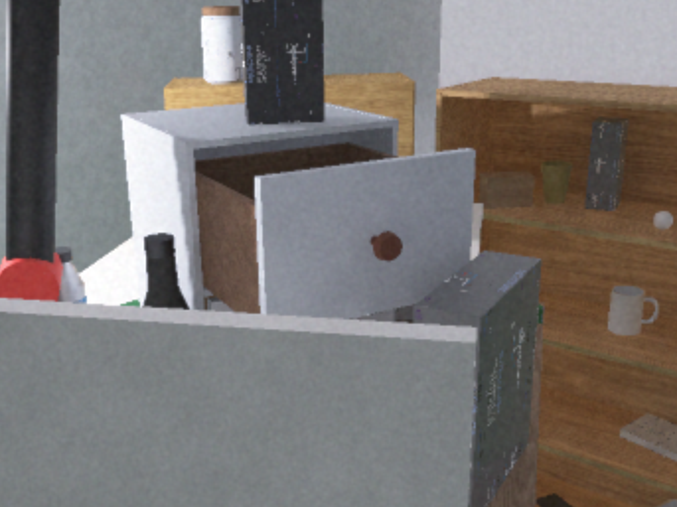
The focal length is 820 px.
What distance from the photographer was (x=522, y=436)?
0.84 meters

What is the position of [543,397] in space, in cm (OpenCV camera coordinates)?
(56.2, 39.5, 226.3)

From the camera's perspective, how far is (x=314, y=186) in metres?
0.72

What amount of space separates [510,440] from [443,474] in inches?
15.25

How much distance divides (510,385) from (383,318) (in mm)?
231

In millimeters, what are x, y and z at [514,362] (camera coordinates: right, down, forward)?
(165, 102, 776)

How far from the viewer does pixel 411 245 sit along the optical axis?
79.1 cm

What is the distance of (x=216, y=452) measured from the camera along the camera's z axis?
463 millimetres

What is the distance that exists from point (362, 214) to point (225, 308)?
0.20 meters

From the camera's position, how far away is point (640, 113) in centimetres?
198.4

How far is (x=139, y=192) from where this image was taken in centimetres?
98.3

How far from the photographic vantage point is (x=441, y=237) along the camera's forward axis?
0.81 m

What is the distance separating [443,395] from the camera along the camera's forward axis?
42.6cm

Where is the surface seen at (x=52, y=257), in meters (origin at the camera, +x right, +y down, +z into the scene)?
(-0.324, 0.005, 0.925)

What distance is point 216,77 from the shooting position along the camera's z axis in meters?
1.47
